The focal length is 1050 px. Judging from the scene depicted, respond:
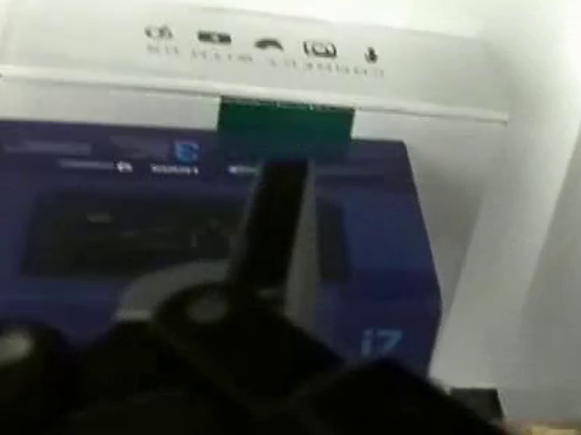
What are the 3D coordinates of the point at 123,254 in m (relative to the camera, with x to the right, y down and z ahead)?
(-0.055, 0.012, 0.364)

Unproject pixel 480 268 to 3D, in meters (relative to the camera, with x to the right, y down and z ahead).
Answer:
(0.101, 0.027, 0.551)

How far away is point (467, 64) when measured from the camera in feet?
1.510

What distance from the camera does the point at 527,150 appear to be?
50.8 centimetres

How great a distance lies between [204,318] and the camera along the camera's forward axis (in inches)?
4.46

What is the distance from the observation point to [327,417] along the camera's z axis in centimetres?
9.0

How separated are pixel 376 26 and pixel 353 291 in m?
0.162

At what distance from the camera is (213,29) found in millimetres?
454

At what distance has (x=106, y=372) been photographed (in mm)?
115

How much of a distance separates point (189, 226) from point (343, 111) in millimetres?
86

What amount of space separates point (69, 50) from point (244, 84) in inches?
2.74

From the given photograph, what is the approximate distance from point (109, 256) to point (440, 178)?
6.17 inches

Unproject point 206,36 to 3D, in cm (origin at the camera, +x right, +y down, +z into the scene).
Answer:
(-3.5, -7.7, 44.9)

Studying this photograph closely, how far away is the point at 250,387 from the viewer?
0.102 m

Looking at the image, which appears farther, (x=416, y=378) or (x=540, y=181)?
(x=540, y=181)

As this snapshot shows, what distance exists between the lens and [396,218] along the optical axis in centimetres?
39.4

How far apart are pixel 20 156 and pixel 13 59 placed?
1.67 inches

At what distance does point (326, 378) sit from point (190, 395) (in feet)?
0.065

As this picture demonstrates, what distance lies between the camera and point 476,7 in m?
0.471
